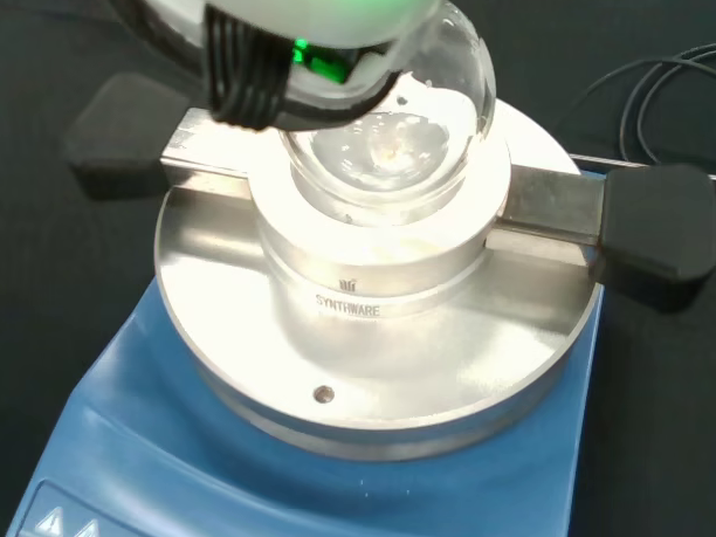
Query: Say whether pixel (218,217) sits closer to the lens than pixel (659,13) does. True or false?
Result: true
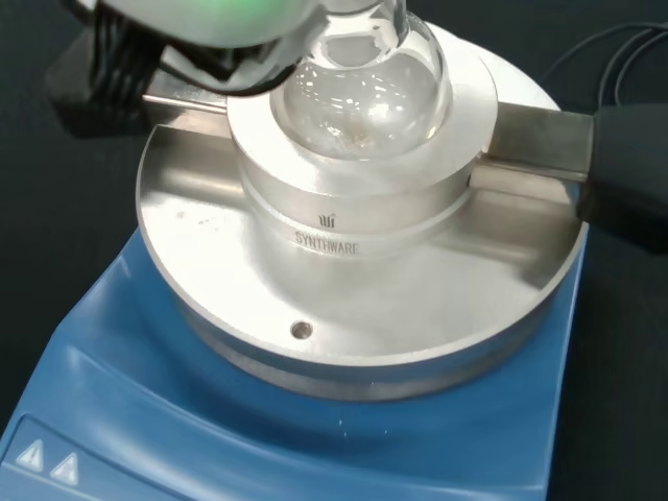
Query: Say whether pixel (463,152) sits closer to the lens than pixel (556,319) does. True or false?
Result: true
